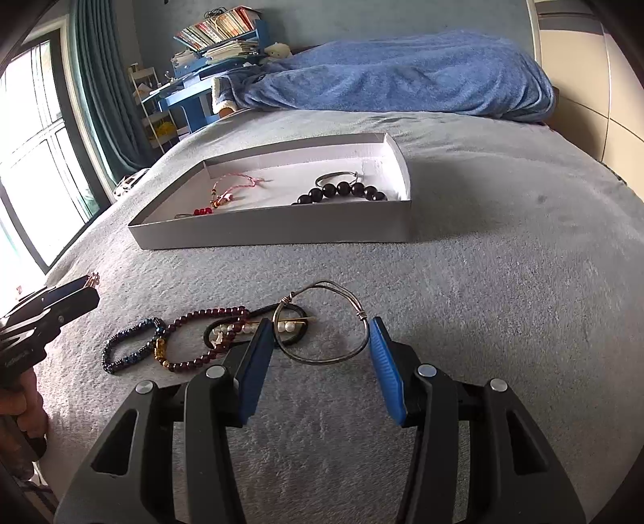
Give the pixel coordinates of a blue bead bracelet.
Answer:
(131, 343)

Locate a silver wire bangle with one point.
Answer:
(322, 323)

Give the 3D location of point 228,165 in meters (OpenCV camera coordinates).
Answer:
(-0.142, -0.157, 0.351)

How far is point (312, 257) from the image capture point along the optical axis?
0.611ft

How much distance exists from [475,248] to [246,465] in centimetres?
20.6

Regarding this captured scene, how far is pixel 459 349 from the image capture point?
113 mm

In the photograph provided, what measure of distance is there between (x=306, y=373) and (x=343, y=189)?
178mm

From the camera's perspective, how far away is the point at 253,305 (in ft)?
0.527

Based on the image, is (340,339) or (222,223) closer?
(340,339)

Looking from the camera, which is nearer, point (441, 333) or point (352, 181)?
point (441, 333)

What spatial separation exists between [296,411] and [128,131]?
224.4 centimetres

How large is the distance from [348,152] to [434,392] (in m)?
0.316

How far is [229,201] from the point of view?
0.285 metres

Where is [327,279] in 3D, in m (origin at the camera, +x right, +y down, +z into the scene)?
(0.005, 0.010, 0.168)

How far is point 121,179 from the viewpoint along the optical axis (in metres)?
1.378

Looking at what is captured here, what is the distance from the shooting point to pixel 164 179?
0.439 meters

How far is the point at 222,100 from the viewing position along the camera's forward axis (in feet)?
2.662

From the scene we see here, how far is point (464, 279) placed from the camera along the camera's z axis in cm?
14.7

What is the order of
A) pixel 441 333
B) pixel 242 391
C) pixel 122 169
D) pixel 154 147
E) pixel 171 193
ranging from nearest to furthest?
pixel 242 391, pixel 441 333, pixel 171 193, pixel 122 169, pixel 154 147

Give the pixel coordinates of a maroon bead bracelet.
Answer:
[201, 335]
